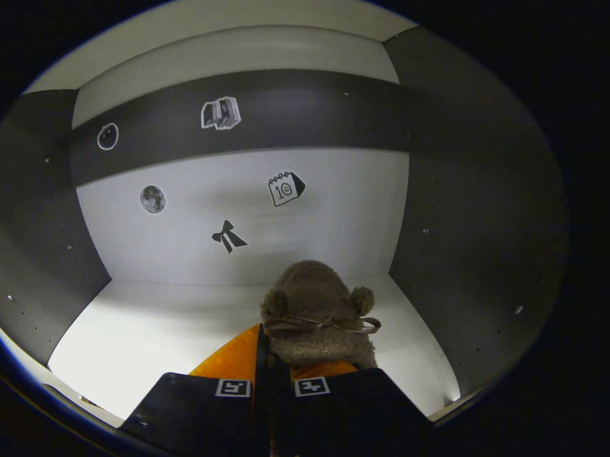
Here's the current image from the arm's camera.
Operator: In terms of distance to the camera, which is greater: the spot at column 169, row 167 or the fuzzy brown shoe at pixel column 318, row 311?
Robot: the spot at column 169, row 167
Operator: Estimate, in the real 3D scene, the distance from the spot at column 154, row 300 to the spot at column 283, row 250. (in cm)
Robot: 22cm
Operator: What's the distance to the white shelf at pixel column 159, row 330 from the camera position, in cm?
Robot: 18cm
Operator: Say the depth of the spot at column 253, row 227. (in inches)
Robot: 10in
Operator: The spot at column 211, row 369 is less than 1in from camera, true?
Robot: no
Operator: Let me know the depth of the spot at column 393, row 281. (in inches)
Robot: 12in
